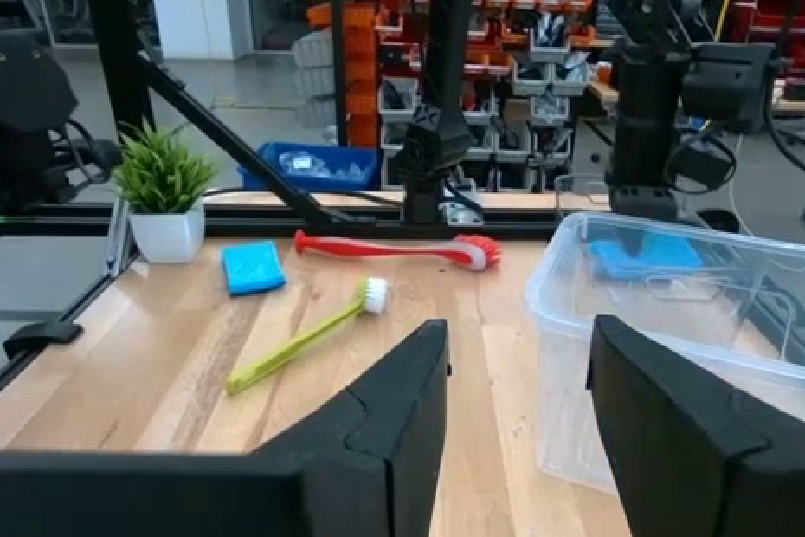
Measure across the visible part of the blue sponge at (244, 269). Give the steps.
Physical size ≈ 5.9 cm
Edges: (226, 273), (278, 263)
Size in the image = sqrt((278 - 226)^2 + (273 - 263)^2) = 53 px
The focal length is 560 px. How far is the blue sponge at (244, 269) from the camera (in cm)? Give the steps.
Depth = focal length * physical size / size in the image = 560 * 5.9 / 53 = 62.3 cm
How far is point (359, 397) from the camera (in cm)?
7.1
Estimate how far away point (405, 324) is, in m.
0.59
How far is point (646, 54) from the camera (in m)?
0.52
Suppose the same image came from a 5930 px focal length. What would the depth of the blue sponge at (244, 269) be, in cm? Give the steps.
Depth = focal length * physical size / size in the image = 5930 * 5.9 / 53 = 660.1 cm
